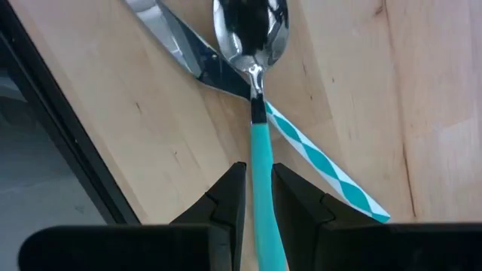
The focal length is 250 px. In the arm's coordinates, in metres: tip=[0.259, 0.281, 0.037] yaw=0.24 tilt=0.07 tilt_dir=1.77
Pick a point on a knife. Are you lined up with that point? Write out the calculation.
Knife: pixel (286, 128)
Going straight down, the gripper lands at: (260, 153)
Error right in the image: about 0.015 m
Error up in the image: about 0.012 m
Image right, in the arm's axes = (cos(yaw), sin(yaw)) = (cos(0.24), sin(0.24)) = (0.971, 0.238)
Image up, in the arm's axes = (-sin(yaw), cos(yaw)) = (-0.238, 0.971)
Move = error right * image right + error up * image up = 0.015 * (0.971, 0.238) + 0.012 * (-0.238, 0.971) = (0.012, 0.015) m
Target = tip + move = (0.259, 0.281) + (0.012, 0.015) = (0.271, 0.296) m
Distance to move = sqrt(0.012^2 + 0.015^2) = 0.019 m
Lined up (within 0.02 m)? 0.019 < 0.02, so yes
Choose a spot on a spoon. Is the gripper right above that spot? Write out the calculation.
Spoon: pixel (252, 45)
Going straight down, the gripper lands at: (260, 153)
Error right in the image: about -0.005 m
Error up in the image: about 0.057 m
Image right, in the arm's axes = (cos(yaw), sin(yaw)) = (cos(0.24), sin(0.24)) = (0.971, 0.238)
Image up, in the arm's axes = (-sin(yaw), cos(yaw)) = (-0.238, 0.971)
Move = error right * image right + error up * image up = -0.005 * (0.971, 0.238) + 0.057 * (-0.238, 0.971) = (-0.018, 0.054) m
Target = tip + move = (0.259, 0.281) + (-0.018, 0.054) = (0.241, 0.335) m
Distance to move = sqrt((-0.018)^2 + 0.054^2) = 0.057 m
Lined up (within 0.02 m)? 0.057 >= 0.02, so no
